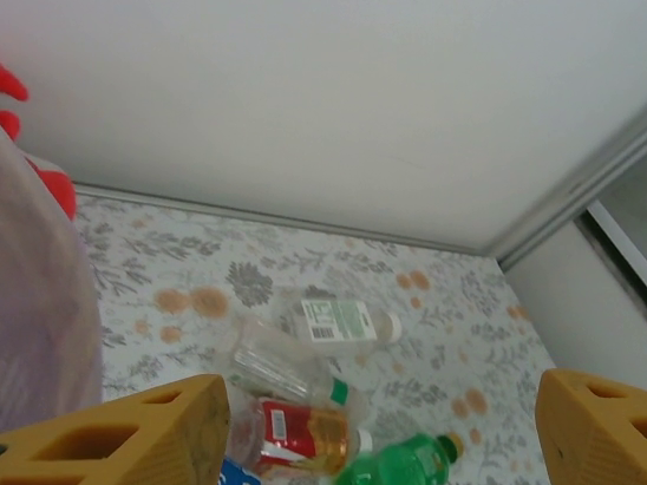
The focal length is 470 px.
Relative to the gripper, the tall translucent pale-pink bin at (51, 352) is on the left.
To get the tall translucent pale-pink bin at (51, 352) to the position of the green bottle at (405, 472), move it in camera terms 11.4 centimetres right, 20.3 centimetres down and 31.8 centimetres forward.
